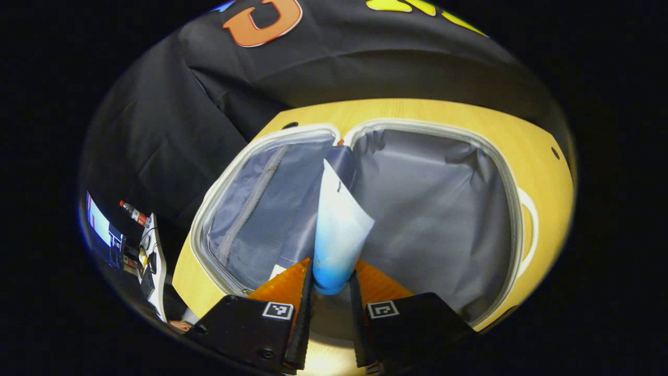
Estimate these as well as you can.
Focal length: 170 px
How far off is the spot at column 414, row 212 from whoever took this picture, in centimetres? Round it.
19 centimetres
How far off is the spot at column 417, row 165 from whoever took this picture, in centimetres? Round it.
23 centimetres
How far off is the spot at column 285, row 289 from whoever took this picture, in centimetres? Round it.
8 centimetres
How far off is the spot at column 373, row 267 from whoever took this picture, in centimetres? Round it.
12 centimetres
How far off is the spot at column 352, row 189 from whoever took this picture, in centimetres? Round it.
20 centimetres
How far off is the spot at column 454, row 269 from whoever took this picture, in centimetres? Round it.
13 centimetres
